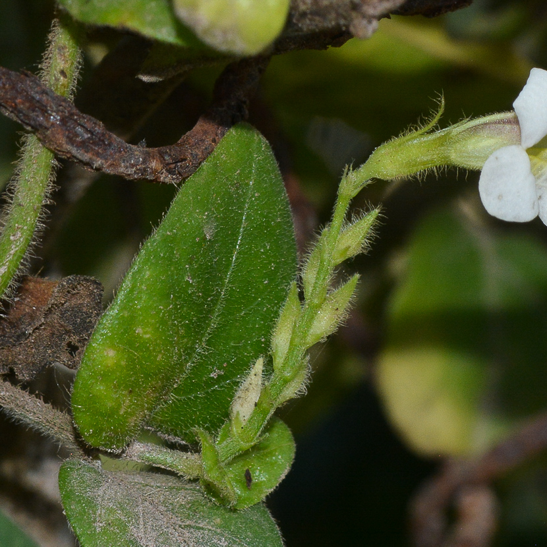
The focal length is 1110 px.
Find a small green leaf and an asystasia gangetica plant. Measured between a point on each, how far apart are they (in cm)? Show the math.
Small green leaf: pixel (194, 304), depth ~ 10.6 cm
Asystasia gangetica plant: pixel (247, 293), depth ~ 11.0 cm
Gap in the image plane ~ 0.5 cm
Depth gap = 11.0 - 10.6 = 0.4 cm
Straight-line distance = sqrt(gap in the image plane**2 + depth gap**2) = sqrt(0.5**2 + 0.4**2) = 0.6 cm
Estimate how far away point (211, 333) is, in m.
0.109
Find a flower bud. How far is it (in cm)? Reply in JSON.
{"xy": [285, 327], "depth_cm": 10.5}
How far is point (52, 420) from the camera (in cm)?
10.6
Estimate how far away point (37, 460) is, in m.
0.136
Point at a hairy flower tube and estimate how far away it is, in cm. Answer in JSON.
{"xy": [510, 158], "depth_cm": 10.2}
